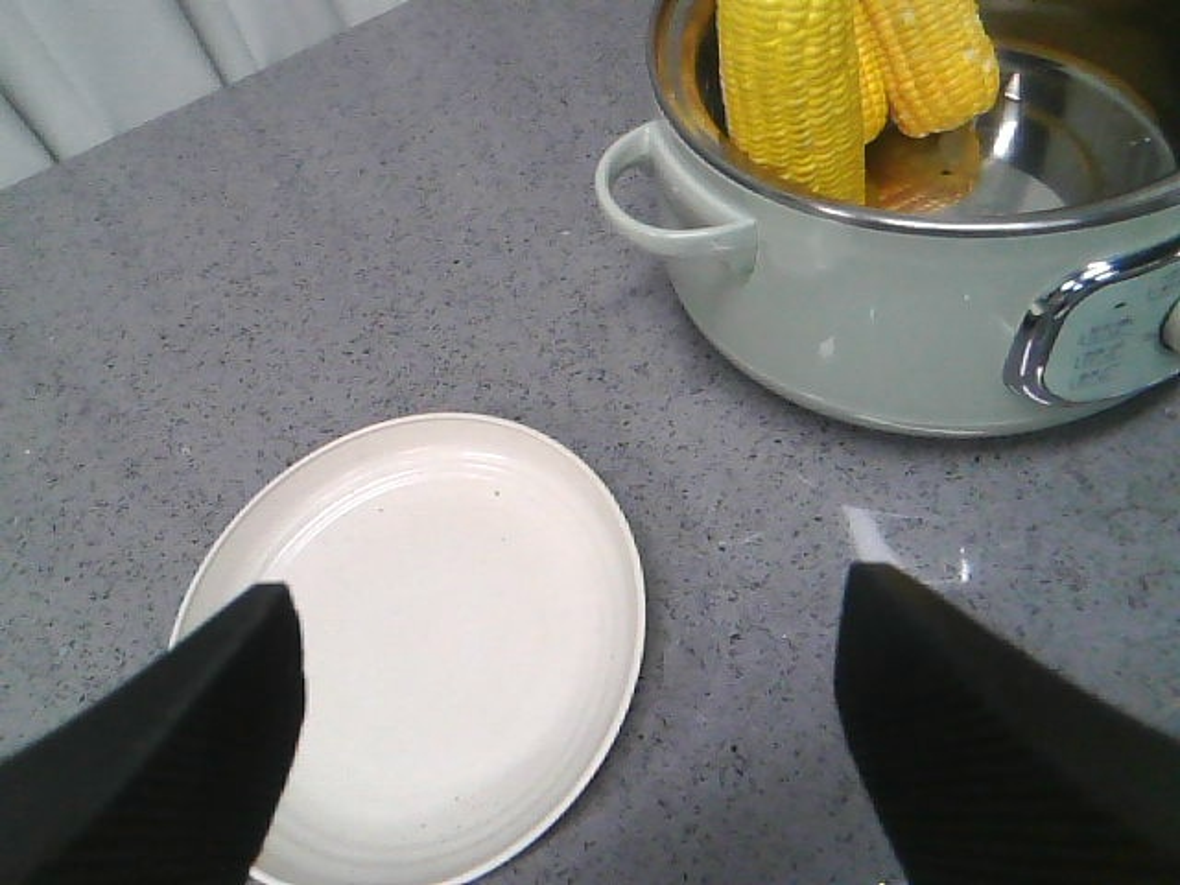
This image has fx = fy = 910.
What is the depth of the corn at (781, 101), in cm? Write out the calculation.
Physical span ~ 4.5 cm
Edges: (726, 105), (858, 97)
Apparent span = sqrt((858 - 726)**2 + (105 - 97)**2) = 132 px
Distance from the camera = focal length * physical span / apparent span = 910 * 4.5 / 132 = 31.0 cm
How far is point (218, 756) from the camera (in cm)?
9.2
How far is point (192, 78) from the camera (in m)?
0.660
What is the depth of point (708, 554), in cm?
38.4
